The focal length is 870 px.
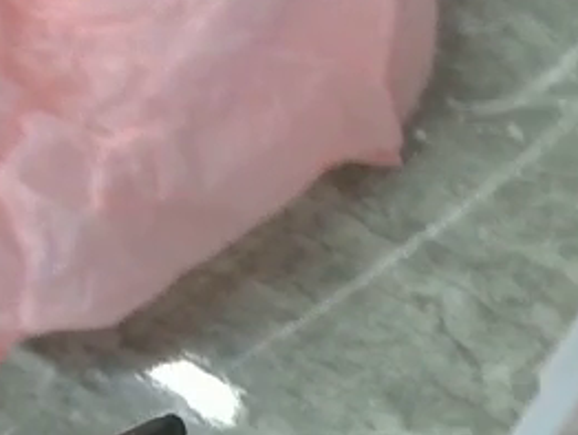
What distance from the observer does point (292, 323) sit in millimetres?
395

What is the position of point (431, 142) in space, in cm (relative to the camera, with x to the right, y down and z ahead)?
(6.3, -3.3, 38.6)

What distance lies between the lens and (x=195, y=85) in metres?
0.288

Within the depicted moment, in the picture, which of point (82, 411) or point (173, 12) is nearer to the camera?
point (173, 12)

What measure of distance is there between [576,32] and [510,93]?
0.039 meters

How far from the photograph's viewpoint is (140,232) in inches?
11.67

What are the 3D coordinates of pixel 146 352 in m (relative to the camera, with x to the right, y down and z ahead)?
(-0.064, 0.062, 0.411)

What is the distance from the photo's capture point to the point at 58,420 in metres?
0.419

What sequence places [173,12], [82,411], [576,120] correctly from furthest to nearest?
[82,411], [576,120], [173,12]

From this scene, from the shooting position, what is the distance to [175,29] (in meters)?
0.290

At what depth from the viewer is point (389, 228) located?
0.388 m

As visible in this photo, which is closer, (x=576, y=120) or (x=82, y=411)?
(x=576, y=120)

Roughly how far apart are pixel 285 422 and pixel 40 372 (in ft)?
0.382

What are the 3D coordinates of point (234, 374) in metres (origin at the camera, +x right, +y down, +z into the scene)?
(-0.024, 0.071, 0.400)

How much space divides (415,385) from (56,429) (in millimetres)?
169

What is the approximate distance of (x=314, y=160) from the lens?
12.88 inches

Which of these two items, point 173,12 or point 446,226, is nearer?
point 173,12

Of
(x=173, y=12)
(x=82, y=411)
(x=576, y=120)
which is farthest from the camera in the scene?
(x=82, y=411)

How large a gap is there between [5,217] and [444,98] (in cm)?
19.2

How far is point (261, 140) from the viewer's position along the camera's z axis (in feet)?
1.002

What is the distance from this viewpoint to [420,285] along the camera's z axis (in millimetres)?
383

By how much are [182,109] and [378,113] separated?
0.082 m
